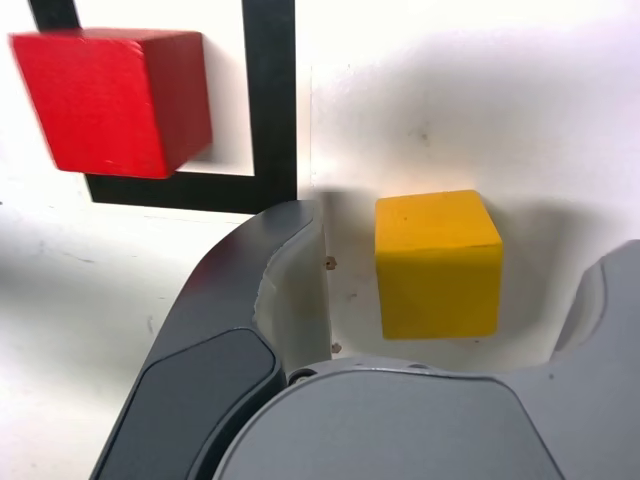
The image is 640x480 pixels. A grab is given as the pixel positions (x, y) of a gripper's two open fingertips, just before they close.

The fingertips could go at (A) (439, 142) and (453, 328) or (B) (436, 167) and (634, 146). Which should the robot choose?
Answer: A

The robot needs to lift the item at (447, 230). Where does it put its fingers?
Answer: [[350, 254], [513, 244]]

